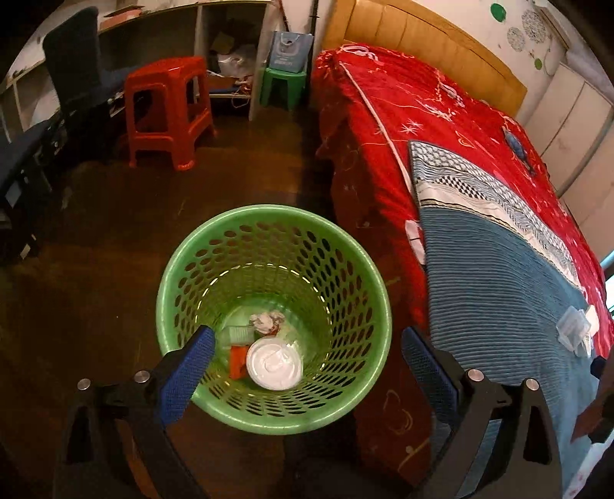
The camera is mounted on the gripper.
| point (x=276, y=151) observed depth (millimeters) | 1052 |
| lens-to-point (x=318, y=375) distance (millimeters) | 332 |
| Distance (point (x=240, y=92), point (x=190, y=103)) (millimeters) | 293 |
| viewer distance to point (x=367, y=134) (millimeters) | 408 |
| distance camera to the white lid seen at (x=274, y=363) (millimeters) | 338 |
| Euclidean distance the green bin seen at (x=361, y=269) to the white lid seen at (x=274, y=363) (millimeters) | 192 |
